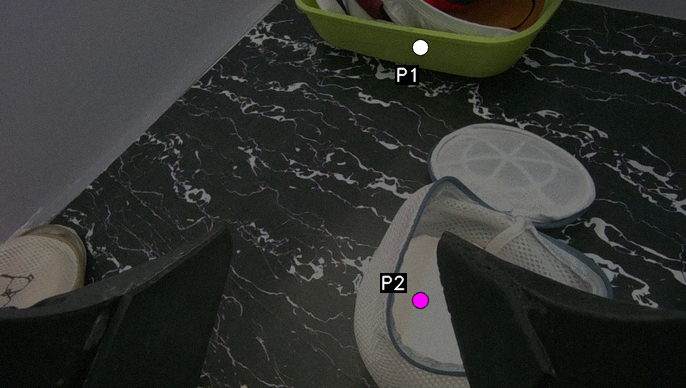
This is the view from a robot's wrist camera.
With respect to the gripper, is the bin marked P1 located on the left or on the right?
right
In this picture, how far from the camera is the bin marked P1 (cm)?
44.2 cm
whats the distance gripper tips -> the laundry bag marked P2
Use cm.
18.2 cm
